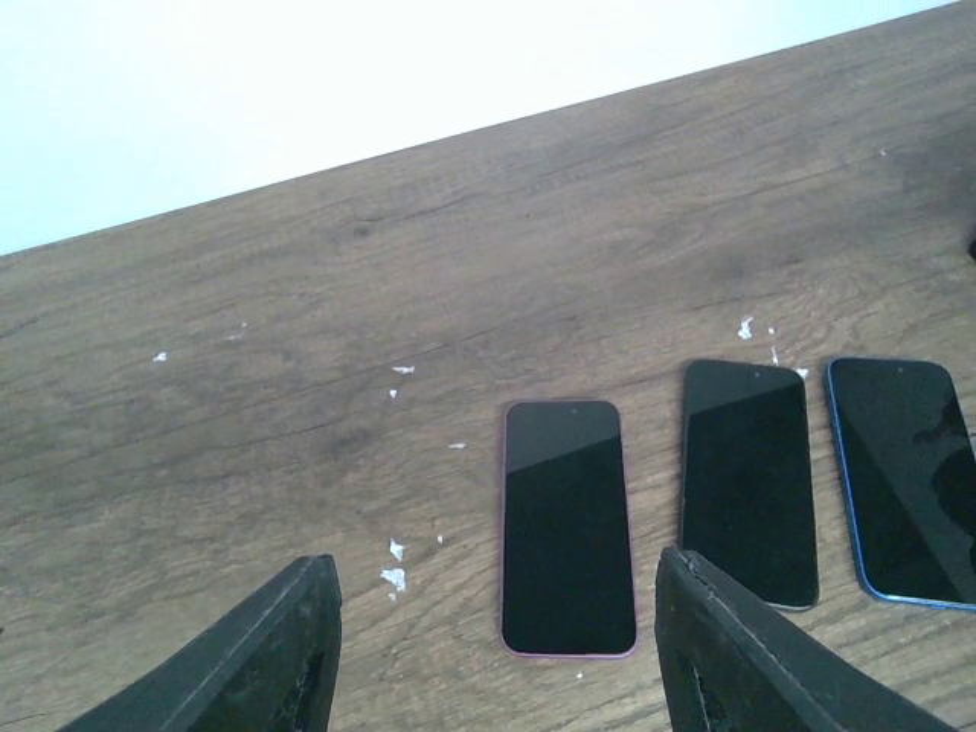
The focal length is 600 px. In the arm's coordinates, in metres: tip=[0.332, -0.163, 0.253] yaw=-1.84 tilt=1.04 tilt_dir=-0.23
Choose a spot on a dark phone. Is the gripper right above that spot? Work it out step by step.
Dark phone: pixel (900, 427)
Spot straight below the gripper: (539, 719)
Offset right in the picture ≈ 0.220 m
Offset up in the picture ≈ 0.144 m
Picture right, in the arm's axes = (cos(yaw), sin(yaw)) = (cos(-1.84), sin(-1.84)) = (-0.266, -0.964)
Picture up, in the arm's axes = (-sin(yaw), cos(yaw)) = (0.964, -0.266)
Move = offset right × picture right + offset up × picture up = 0.220 × (-0.266, -0.964) + 0.144 × (0.964, -0.266) = (0.080, -0.250) m
Target = tip + move = (0.332, -0.163) + (0.080, -0.250) = (0.412, -0.413) m
Distance to move = √(0.080² + (-0.250)²) = 0.262 m
Lined up (within 0.02 m)? 0.262 ≥ 0.02, so no
